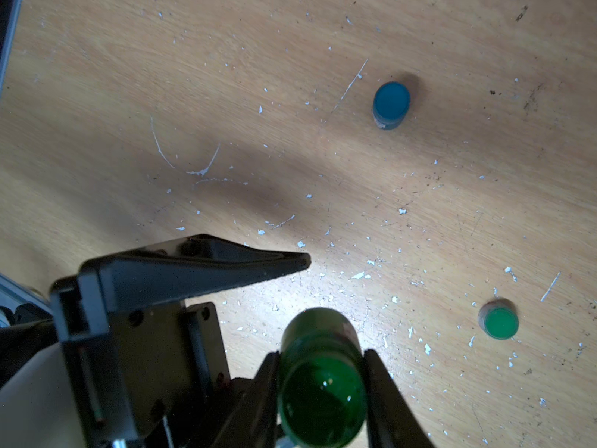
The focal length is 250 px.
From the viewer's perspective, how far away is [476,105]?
23.9 cm

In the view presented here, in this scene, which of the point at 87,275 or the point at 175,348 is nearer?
the point at 87,275

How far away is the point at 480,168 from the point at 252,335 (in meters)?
0.308

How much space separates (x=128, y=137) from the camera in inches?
13.01

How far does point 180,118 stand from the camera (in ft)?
1.025

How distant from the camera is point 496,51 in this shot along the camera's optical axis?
23.2 centimetres

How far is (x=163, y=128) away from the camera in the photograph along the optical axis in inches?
12.53

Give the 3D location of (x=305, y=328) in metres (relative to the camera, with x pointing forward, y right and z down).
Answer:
(0.090, 0.003, 0.035)

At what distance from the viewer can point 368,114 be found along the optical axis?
26.3 cm

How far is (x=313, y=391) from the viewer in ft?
0.260

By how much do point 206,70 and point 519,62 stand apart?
0.331 metres

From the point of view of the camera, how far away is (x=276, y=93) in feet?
0.931

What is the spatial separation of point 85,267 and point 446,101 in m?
0.304

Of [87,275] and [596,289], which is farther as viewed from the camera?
[596,289]

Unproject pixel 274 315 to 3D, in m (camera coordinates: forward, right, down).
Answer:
(0.304, -0.028, 0.102)

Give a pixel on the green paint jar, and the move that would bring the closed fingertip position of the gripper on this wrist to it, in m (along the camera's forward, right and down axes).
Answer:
[319,396], offset (-0.016, 0.000, 0.001)

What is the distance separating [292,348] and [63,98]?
44.7cm

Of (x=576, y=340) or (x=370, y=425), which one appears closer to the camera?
(x=370, y=425)
